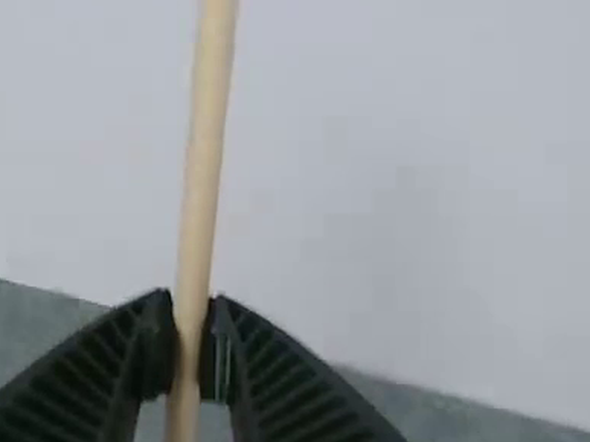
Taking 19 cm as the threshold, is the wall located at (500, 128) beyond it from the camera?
Yep.

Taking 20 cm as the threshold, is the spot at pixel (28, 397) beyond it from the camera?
Nope.

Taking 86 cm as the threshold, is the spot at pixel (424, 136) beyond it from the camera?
Nope.

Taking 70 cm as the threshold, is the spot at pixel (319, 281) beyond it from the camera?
Nope.

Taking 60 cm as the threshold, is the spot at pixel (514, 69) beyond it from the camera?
Nope.

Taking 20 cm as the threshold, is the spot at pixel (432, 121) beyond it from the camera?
Yep.

